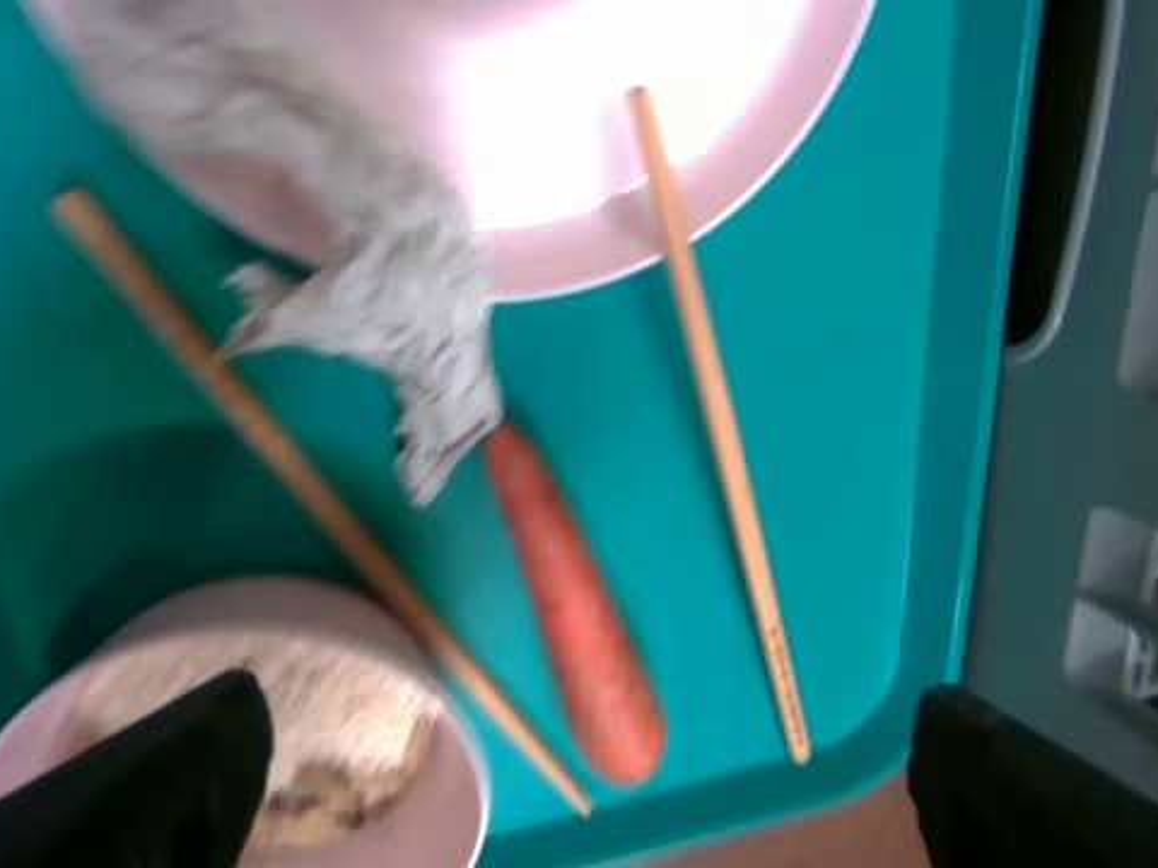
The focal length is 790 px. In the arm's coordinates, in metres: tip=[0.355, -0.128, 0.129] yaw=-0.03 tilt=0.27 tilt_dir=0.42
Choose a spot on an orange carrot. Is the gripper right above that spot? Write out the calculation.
Orange carrot: at (572, 603)
Going straight down, the gripper lands at: (482, 427)
Error right in the image ~ 0.024 m
Error up in the image ~ -0.054 m
Image right, in the arm's axes = (cos(yaw), sin(yaw)) = (cos(-0.03), sin(-0.03)) = (1.000, -0.030)
Image up, in the arm's axes = (-sin(yaw), cos(yaw)) = (0.030, 1.000)
Move = error right * image right + error up * image up = 0.024 * (1.000, -0.030) + (-0.054) * (0.030, 1.000) = (0.022, -0.055) m
Target = tip + move = (0.355, -0.128) + (0.022, -0.055) = (0.377, -0.183) m
Length of the move = sqrt(0.022**2 + (-0.055)**2) = 0.059 m
Lined up (within 0.02 m)? 0.059 >= 0.02, so no
